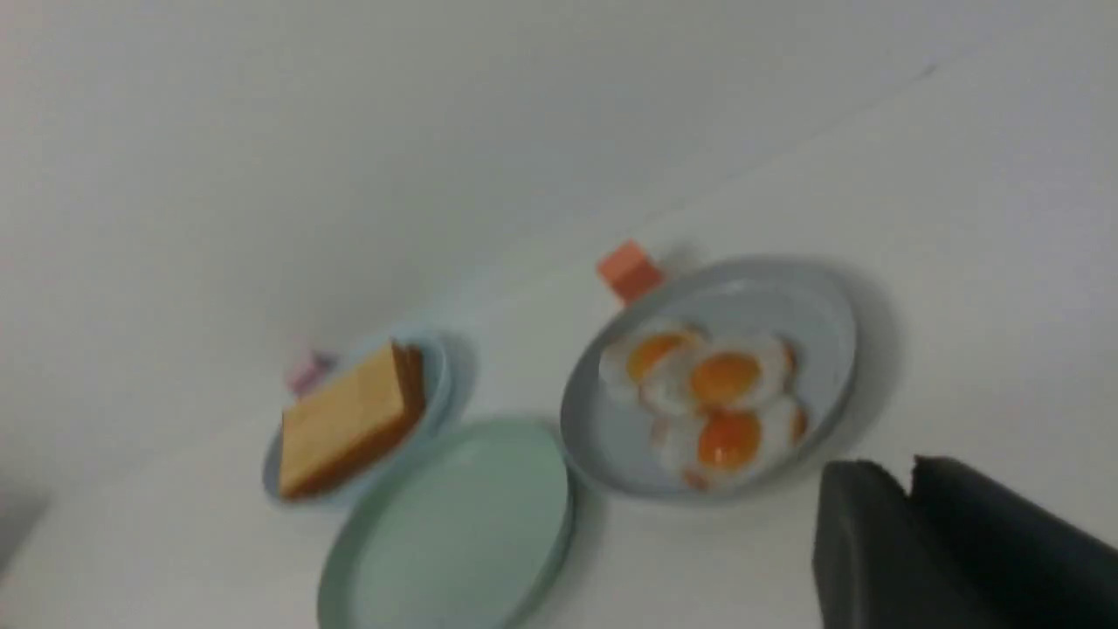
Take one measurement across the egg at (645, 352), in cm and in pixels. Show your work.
Real span ≈ 6.5 cm
Edges: (605, 389), (679, 322)
Span in the image = sqrt((679 - 605)^2 + (389 - 322)^2) = 100 px
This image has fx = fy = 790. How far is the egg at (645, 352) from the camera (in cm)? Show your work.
Depth = focal length * real span / span in the image = 790 * 6.5 / 100 = 51.4 cm
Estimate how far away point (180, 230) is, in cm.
64.1
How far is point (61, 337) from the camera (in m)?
0.725
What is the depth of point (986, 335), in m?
0.395
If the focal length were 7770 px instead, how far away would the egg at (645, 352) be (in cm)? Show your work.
Depth = focal length * real span / span in the image = 7770 * 6.5 / 100 = 505.1 cm
